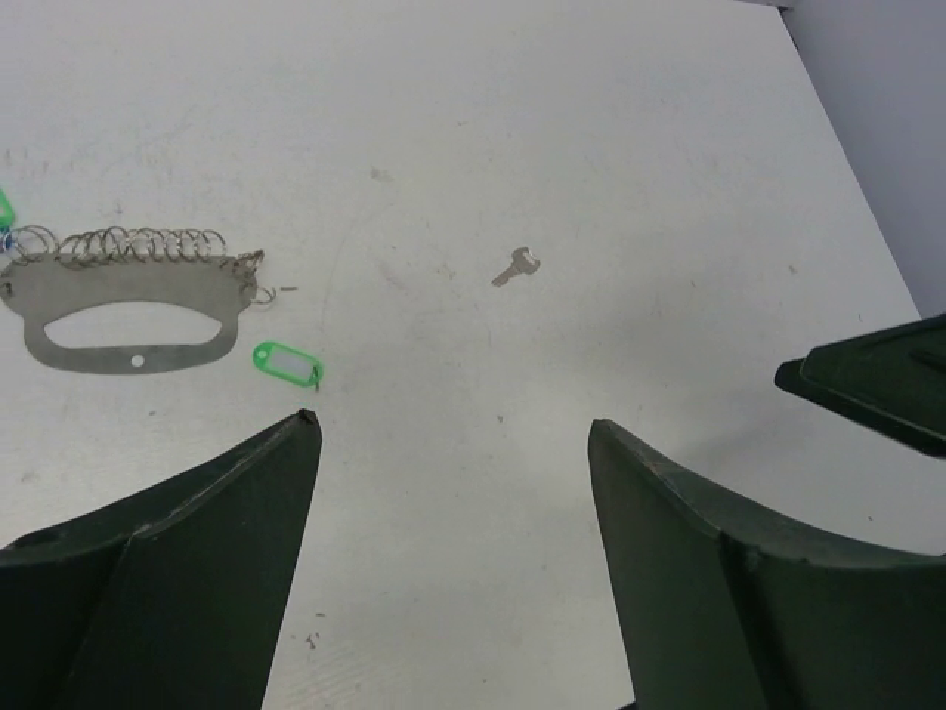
**What forward distance along the approach axis separates the fingertips from the bare silver key? Use cm.**
About 30 cm, forward only.

**Which side of the fingers is the bare silver key on, and how far over? Use cm.**
Estimate: 4 cm right.

